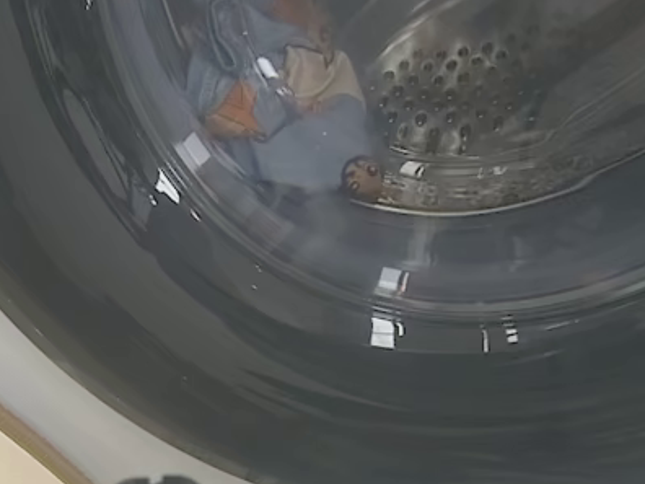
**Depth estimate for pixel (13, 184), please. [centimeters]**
around 31.2 centimeters

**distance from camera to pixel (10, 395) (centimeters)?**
around 41.8 centimeters

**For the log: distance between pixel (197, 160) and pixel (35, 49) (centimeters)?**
around 8.7 centimeters

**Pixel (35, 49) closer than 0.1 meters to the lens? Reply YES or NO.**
NO

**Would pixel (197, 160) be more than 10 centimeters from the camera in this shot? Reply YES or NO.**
YES

